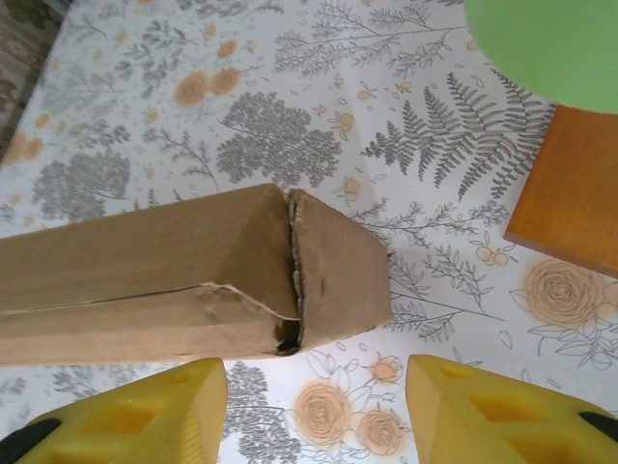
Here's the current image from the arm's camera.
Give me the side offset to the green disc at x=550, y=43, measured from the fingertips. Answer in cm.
About 4.8cm right, I think.
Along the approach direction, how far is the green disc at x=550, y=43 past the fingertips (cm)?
Roughly 1.6cm ahead of the tips.
